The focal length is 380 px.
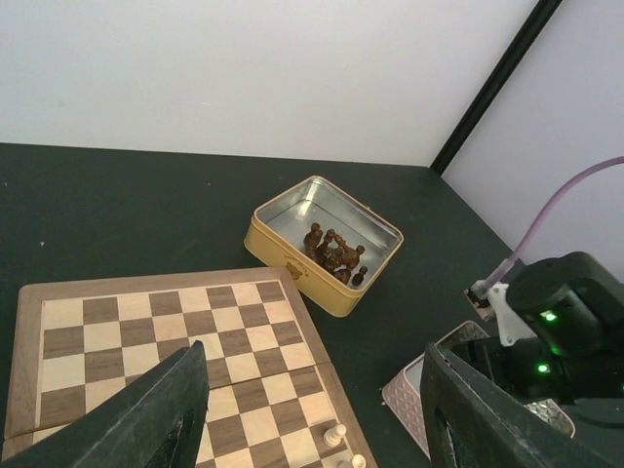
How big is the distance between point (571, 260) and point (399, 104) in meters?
0.60

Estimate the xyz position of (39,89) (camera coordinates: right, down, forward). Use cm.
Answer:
(-37.5, -20.2, 51.7)

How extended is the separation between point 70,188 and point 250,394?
0.37 m

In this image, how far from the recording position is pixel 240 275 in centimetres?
47.1

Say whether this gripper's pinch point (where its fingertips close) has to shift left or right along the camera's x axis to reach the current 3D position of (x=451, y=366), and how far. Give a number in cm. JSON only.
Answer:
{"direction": "right", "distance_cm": 2.8}

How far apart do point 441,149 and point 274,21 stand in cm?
57.4

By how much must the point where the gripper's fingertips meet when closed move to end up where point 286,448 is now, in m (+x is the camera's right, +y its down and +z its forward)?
(-0.025, 0.159, 0.248)

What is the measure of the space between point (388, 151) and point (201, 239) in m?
0.55

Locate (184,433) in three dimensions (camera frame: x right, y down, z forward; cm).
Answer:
(-2.8, 4.2, 8.2)

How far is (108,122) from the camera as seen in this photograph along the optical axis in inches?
23.13

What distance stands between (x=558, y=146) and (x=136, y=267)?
32.05 inches

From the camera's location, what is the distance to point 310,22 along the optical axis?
60.9 cm

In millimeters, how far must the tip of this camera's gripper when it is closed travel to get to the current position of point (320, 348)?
351

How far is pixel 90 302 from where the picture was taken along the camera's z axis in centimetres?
37.8

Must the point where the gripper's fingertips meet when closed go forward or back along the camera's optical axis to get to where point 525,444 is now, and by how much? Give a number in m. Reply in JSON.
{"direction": "back", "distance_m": 0.043}

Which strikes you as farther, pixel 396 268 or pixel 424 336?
pixel 396 268

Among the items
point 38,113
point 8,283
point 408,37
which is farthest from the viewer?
point 408,37

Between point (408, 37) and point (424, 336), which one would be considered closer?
point (424, 336)

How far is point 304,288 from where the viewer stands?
0.51 metres

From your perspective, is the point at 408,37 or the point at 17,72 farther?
the point at 408,37

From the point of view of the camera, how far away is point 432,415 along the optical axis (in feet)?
0.28

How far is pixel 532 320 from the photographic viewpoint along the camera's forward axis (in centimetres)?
30.0

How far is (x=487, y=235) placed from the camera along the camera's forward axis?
2.710 feet

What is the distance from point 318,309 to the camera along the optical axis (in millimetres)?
508

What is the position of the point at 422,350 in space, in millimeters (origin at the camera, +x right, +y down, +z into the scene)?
(149, 155, 520)

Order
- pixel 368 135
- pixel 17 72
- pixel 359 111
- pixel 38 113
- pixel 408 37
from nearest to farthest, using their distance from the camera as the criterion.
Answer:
pixel 17 72 < pixel 38 113 < pixel 408 37 < pixel 359 111 < pixel 368 135

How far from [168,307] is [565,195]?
77.7 cm
